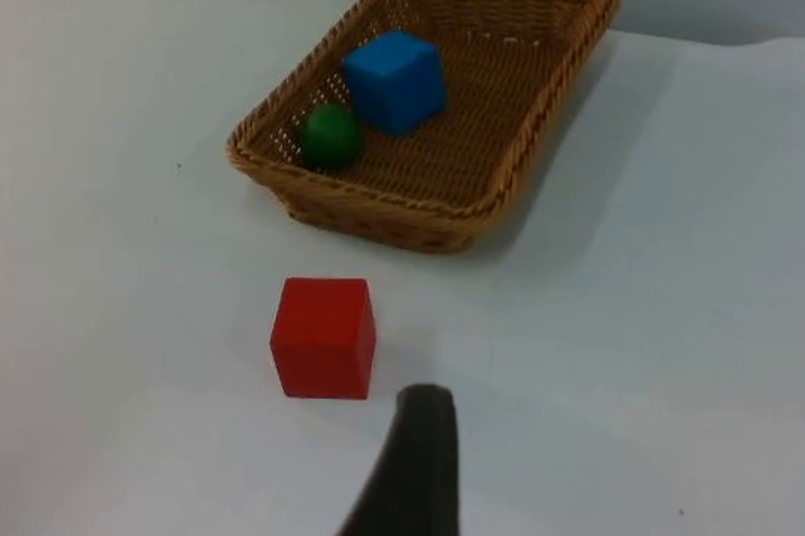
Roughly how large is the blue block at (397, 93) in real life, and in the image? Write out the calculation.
Physical size ~ 7.2 cm
Opposite edges: (385, 35), (405, 132)
Size in the image = sqrt((405 - 385)**2 + (132 - 35)**2) = 99 px
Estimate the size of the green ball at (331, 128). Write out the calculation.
Physical size ~ 4.4 cm
Opposite edges: (331, 105), (331, 169)
Size in the image = 169 - 105 = 64 px
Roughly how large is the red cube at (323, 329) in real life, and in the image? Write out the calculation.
Physical size ~ 6.5 cm
Opposite edges: (321, 398), (325, 280)
Size in the image = sqrt((325 - 321)**2 + (398 - 280)**2) = 118 px
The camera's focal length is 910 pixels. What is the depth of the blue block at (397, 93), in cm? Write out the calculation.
Depth = focal length * physical size / size in the image = 910 * 7.2 / 99 = 66.2 cm
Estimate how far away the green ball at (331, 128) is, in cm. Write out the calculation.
Depth = focal length * physical size / size in the image = 910 * 4.4 / 64 = 62.6 cm
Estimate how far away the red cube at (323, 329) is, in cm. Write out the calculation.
Depth = focal length * physical size / size in the image = 910 * 6.5 / 118 = 50.1 cm
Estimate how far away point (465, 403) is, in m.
0.497
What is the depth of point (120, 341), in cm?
55.7
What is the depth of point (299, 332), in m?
0.479
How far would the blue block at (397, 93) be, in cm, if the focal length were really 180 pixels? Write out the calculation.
Depth = focal length * physical size / size in the image = 180 * 7.2 / 99 = 13.1 cm
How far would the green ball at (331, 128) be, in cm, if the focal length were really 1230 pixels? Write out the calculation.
Depth = focal length * physical size / size in the image = 1230 * 4.4 / 64 = 84.6 cm
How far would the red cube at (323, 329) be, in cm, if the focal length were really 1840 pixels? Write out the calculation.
Depth = focal length * physical size / size in the image = 1840 * 6.5 / 118 = 101.4 cm
